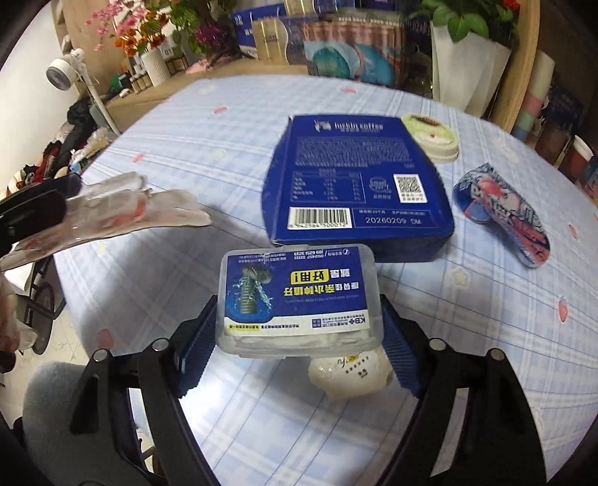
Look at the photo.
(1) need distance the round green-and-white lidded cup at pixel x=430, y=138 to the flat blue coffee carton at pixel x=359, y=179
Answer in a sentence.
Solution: The flat blue coffee carton at pixel x=359, y=179 lies at a distance from the round green-and-white lidded cup at pixel x=430, y=138 of about 145 millimetres.
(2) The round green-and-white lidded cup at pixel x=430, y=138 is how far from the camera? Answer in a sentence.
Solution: Relative to the camera, the round green-and-white lidded cup at pixel x=430, y=138 sits at a depth of 218 millimetres.
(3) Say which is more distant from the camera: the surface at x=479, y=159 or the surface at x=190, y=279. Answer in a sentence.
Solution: In this photo, of the surface at x=479, y=159 and the surface at x=190, y=279, the more distant one is the surface at x=479, y=159.
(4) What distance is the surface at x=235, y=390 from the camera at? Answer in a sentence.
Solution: In camera coordinates, the surface at x=235, y=390 has a depth of 126 millimetres.
